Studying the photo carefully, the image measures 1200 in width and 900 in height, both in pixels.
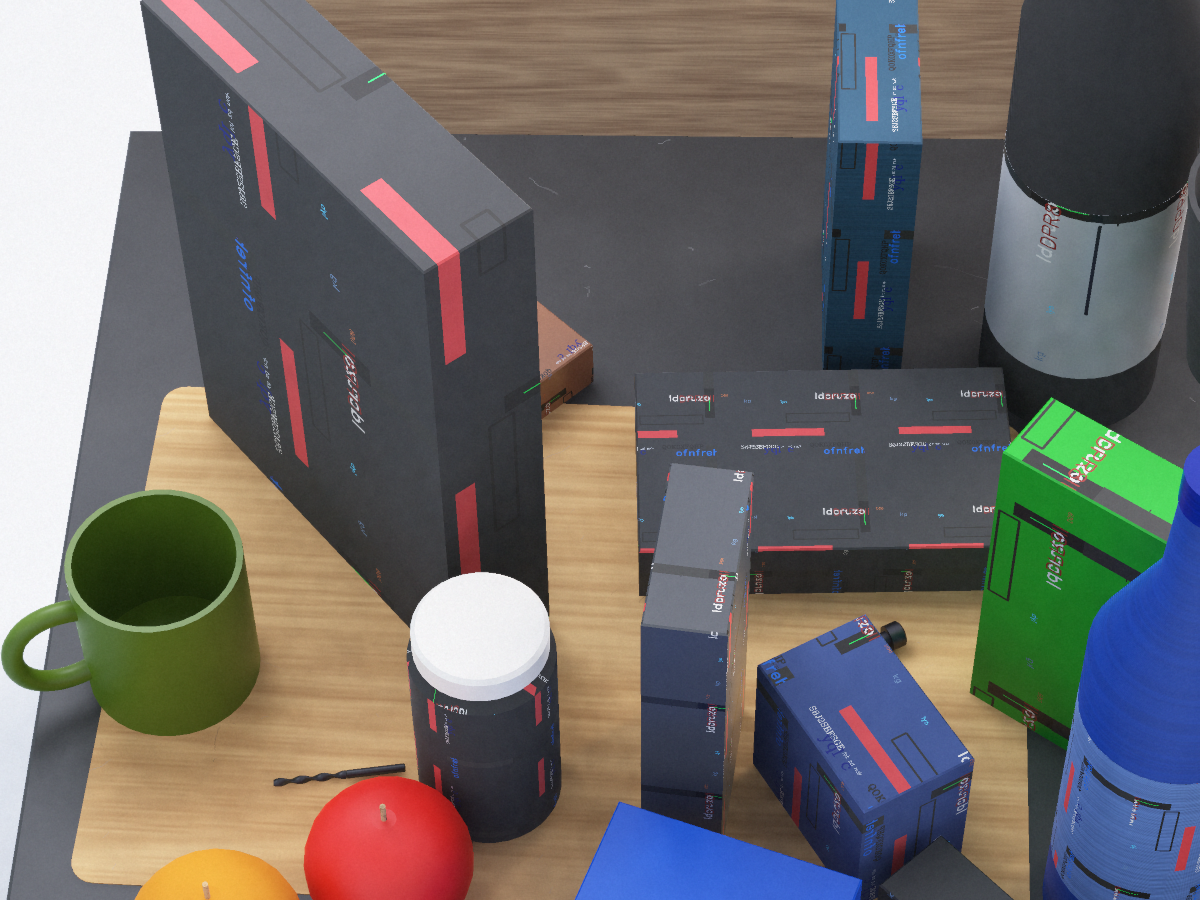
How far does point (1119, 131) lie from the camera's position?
141.6cm

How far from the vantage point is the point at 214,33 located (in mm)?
1357

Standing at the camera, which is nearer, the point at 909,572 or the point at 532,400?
the point at 532,400

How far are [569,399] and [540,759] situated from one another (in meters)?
0.26

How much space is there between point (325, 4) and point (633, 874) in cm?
71.2

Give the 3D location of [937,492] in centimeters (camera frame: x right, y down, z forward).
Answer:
(15.8, 2.0, 151.1)

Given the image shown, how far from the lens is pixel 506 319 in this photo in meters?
1.33

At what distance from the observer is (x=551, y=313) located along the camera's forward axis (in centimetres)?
159.1

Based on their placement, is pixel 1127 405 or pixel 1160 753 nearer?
pixel 1160 753

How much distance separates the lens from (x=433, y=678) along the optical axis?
1344 millimetres

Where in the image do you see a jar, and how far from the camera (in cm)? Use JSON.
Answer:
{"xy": [486, 703], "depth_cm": 134.8}

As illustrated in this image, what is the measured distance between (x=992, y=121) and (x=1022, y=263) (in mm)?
444

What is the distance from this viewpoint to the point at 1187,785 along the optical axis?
127.4cm

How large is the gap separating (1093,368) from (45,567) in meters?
1.04

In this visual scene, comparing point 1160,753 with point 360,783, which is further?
point 360,783

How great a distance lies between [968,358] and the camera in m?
1.61

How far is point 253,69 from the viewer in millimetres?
1343

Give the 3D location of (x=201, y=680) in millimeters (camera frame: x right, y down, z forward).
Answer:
(-179, 104, 1446)
